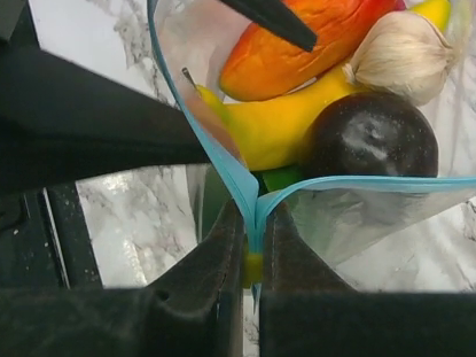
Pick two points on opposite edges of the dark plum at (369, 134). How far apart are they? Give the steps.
True size ≈ 5.5 cm
Endpoints: (308, 135), (432, 133)
Size in the image = sqrt((432 - 308)^2 + (135 - 133)^2) = 124 px
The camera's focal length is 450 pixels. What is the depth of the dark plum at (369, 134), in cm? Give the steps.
Distance from the camera = focal length * true size / size in the image = 450 * 5.5 / 124 = 20.0 cm
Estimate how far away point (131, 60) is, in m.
0.41
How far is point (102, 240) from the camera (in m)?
0.36
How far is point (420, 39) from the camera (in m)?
0.21
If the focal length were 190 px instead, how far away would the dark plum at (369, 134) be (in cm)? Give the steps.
Distance from the camera = focal length * true size / size in the image = 190 * 5.5 / 124 = 8.4 cm
